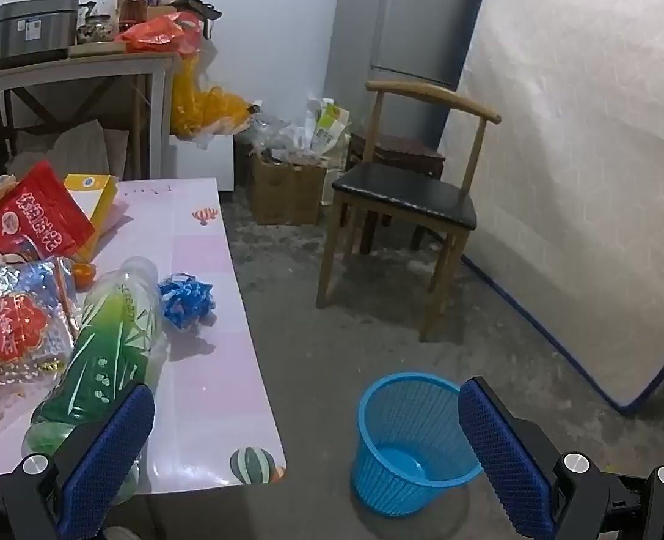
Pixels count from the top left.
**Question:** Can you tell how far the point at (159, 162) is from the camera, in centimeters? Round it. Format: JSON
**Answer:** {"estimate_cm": 90}

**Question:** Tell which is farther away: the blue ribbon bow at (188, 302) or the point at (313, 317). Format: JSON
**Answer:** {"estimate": "point at (313, 317)"}

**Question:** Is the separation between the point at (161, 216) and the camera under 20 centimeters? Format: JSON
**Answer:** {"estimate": false}

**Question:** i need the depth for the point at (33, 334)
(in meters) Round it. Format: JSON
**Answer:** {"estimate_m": 0.22}

